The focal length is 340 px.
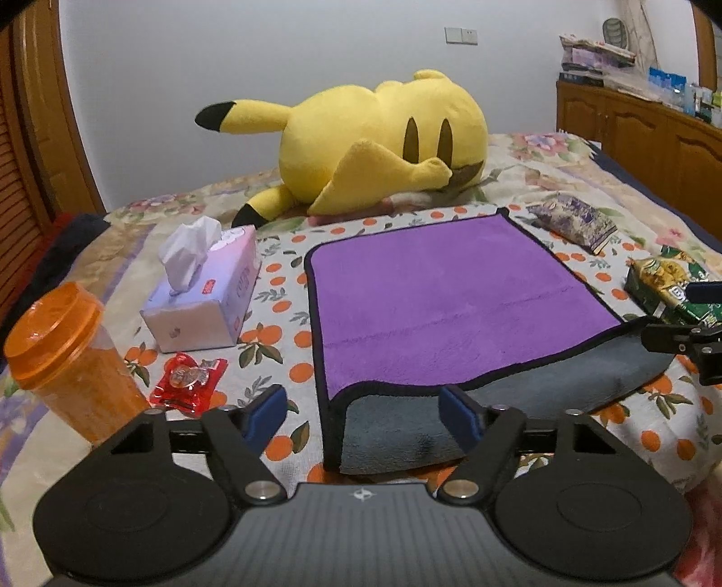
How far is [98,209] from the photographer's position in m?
1.288

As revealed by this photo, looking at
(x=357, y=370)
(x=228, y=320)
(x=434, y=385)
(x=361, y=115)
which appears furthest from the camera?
(x=361, y=115)

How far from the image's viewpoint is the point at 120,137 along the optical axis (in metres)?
1.179

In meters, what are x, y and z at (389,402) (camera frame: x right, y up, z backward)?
(0.016, -0.056, -0.207)

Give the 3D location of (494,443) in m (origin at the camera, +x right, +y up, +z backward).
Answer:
(0.033, -0.034, -0.077)

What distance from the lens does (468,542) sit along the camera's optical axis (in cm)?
4.4

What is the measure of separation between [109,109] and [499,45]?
1.987 metres

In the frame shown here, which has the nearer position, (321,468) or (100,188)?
(321,468)

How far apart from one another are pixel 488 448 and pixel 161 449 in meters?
0.082

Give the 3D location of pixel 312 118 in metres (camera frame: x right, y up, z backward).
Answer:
(-0.083, 0.315, -0.476)

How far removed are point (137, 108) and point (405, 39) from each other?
1.320 meters

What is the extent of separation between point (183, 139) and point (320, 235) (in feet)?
4.480

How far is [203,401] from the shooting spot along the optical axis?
9.74 inches

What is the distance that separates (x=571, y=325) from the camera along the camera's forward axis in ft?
0.884

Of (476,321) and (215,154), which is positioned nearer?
(476,321)

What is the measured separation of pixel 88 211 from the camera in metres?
1.213

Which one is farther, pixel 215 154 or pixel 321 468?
pixel 215 154

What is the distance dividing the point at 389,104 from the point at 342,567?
0.613m

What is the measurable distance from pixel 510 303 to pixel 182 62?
1.679 m

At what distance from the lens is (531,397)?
0.202m

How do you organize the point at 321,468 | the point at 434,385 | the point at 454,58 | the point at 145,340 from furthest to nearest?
the point at 454,58, the point at 145,340, the point at 434,385, the point at 321,468

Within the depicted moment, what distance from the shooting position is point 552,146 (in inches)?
31.29

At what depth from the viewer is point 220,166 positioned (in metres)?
1.424
